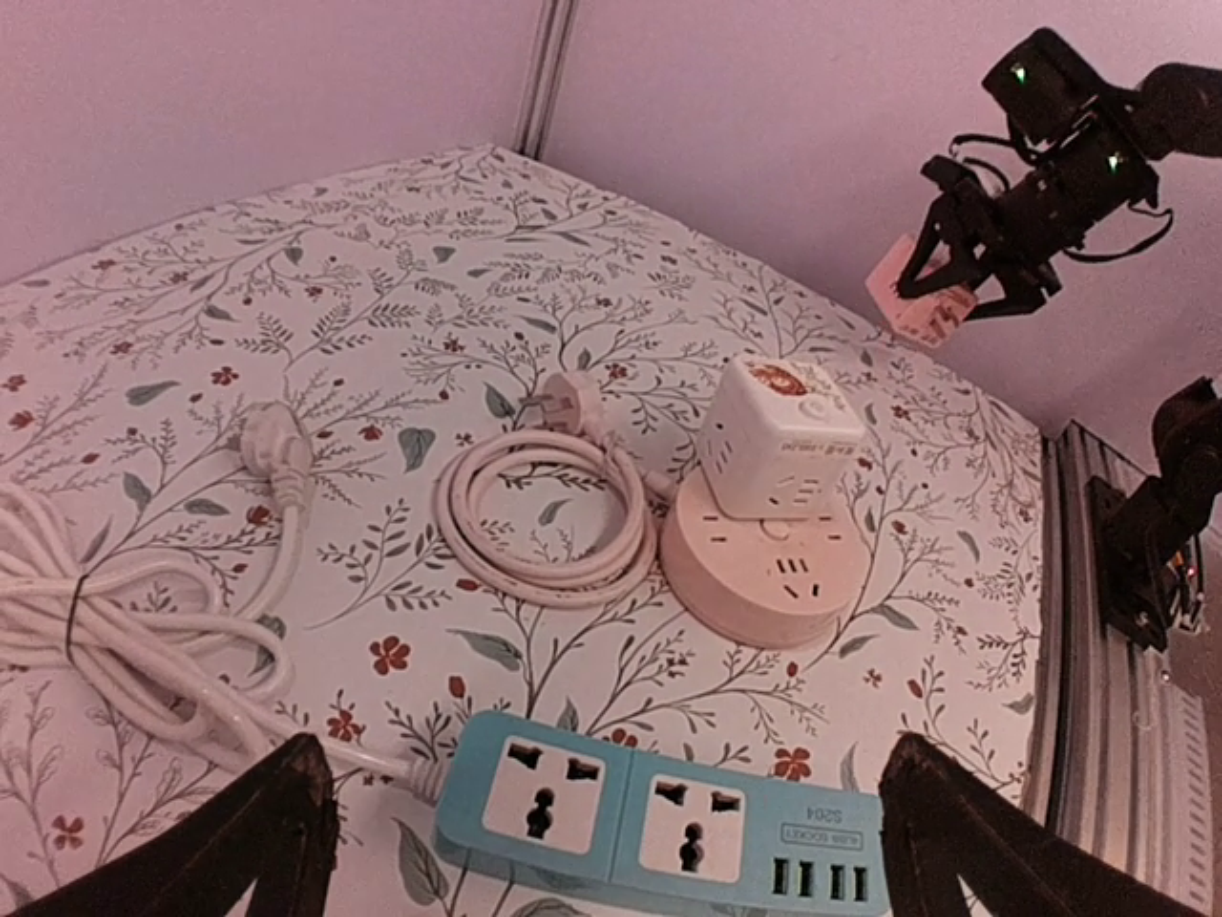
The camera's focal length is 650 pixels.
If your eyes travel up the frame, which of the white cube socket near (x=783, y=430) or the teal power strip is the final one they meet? The white cube socket
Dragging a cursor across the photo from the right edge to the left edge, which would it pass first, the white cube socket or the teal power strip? The white cube socket
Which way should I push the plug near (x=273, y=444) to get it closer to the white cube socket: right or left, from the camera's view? Right
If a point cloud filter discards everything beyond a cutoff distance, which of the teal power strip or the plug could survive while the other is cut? The teal power strip
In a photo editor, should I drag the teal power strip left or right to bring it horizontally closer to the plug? Left
